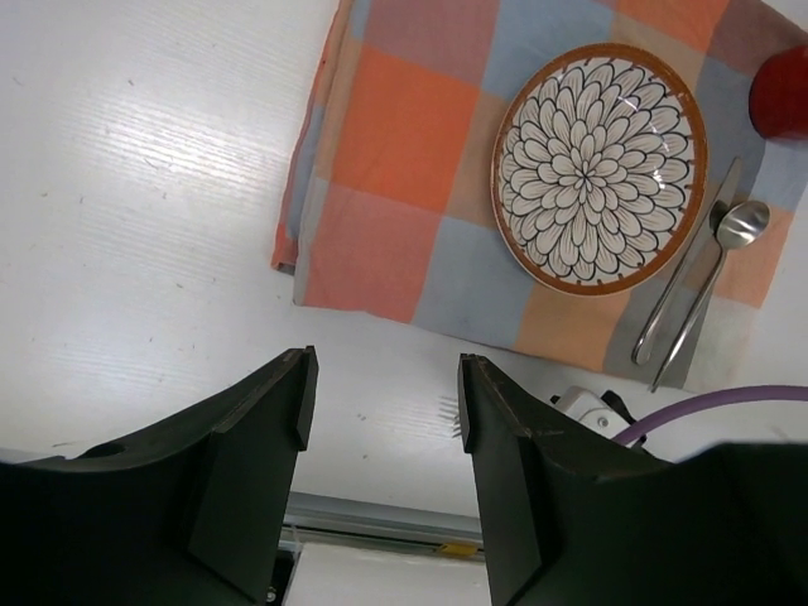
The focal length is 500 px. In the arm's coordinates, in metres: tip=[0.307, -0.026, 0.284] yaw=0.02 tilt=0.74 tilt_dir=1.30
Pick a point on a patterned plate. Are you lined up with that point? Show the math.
Patterned plate: at (599, 173)
Spot straight below the gripper: (316, 271)
Error right in the image: about 0.252 m
Error up in the image: about 0.083 m
Image right, in the arm's axes = (cos(yaw), sin(yaw)) = (cos(0.02), sin(0.02)) = (1.000, 0.020)
Image up, in the arm's axes = (-sin(yaw), cos(yaw)) = (-0.020, 1.000)
Move = error right * image right + error up * image up = 0.252 * (1.000, 0.020) + 0.083 * (-0.020, 1.000) = (0.250, 0.088) m
Target = tip + move = (0.307, -0.026) + (0.250, 0.088) = (0.557, 0.062) m
Length of the move = sqrt(0.250^2 + 0.088^2) = 0.265 m
Lined up (within 0.02 m)? 0.265 >= 0.02, so no
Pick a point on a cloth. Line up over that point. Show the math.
Cloth: at (388, 234)
Spot straight below the gripper: (316, 271)
Error right in the image: about 0.060 m
Error up in the image: about 0.029 m
Image right, in the arm's axes = (cos(yaw), sin(yaw)) = (cos(0.02), sin(0.02)) = (1.000, 0.020)
Image up, in the arm's axes = (-sin(yaw), cos(yaw)) = (-0.020, 1.000)
Move = error right * image right + error up * image up = 0.060 * (1.000, 0.020) + 0.029 * (-0.020, 1.000) = (0.059, 0.030) m
Target = tip + move = (0.307, -0.026) + (0.059, 0.030) = (0.366, 0.004) m
Length of the move = sqrt(0.059^2 + 0.030^2) = 0.066 m
Lined up to begin with (within 0.02 m)? 0.066 >= 0.02, so no
